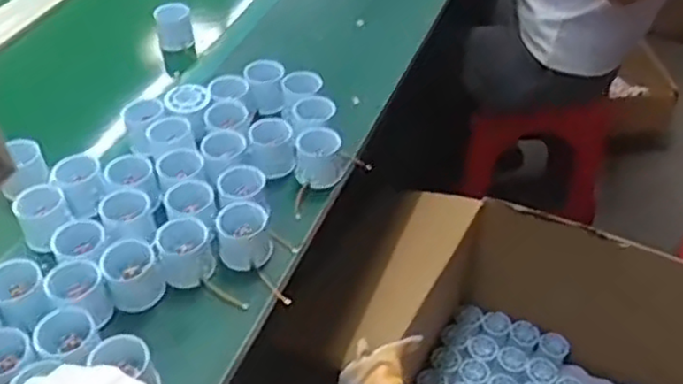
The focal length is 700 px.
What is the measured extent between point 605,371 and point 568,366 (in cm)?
9.5

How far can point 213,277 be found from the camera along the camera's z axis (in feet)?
2.39

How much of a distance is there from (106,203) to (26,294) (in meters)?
0.13

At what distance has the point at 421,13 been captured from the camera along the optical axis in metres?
1.33

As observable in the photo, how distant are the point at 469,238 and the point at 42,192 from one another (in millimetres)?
827

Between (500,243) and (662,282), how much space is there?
0.930 feet

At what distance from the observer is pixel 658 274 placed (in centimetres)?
118.7

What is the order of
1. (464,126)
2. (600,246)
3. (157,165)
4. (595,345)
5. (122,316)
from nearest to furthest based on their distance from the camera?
(122,316) → (157,165) → (600,246) → (595,345) → (464,126)

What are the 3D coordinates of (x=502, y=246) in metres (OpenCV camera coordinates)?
(0.303, 0.103, 1.319)

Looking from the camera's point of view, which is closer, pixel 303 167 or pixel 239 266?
pixel 239 266

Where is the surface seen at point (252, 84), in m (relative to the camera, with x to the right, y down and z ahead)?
(-0.119, -0.144, 0.934)

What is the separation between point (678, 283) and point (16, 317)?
39.78 inches

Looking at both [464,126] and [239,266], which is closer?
[239,266]

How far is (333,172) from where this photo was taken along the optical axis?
0.85 meters

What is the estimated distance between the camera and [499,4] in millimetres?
1601

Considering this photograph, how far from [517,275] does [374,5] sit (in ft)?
1.93

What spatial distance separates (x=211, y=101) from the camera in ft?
2.90

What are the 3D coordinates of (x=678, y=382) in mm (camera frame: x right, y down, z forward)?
(636, 360, 1322)

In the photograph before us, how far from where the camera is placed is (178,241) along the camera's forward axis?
0.72 m

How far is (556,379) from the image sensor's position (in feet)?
4.42

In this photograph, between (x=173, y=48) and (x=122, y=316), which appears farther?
(x=173, y=48)

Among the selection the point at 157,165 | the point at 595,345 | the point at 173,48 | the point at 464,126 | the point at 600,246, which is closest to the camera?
the point at 157,165

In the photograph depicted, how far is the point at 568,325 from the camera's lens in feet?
4.55
